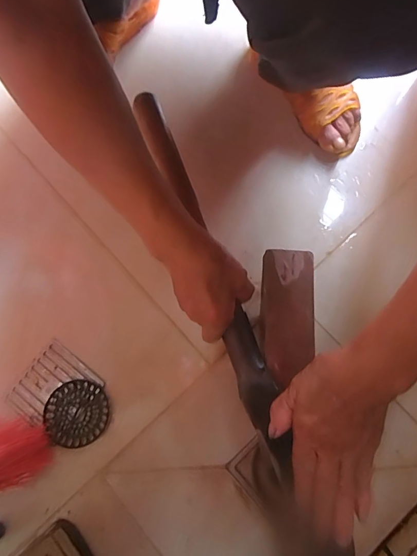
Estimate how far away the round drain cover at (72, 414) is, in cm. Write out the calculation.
Edge pixels: (76, 379), (76, 449)
Actual size ≈ 8.0 cm
Size in pixels = 449 - 379 = 70 px
Focal length ≈ 370 px
Depth = focal length · actual size / size in pixels = 370 · 8.0 / 70 = 42.3 cm
